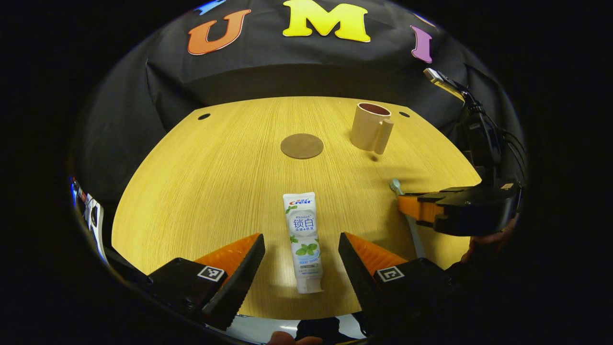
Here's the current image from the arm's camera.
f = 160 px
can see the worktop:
1.
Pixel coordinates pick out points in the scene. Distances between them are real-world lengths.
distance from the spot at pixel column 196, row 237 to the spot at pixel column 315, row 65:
26.0 inches.
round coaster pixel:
column 301, row 145
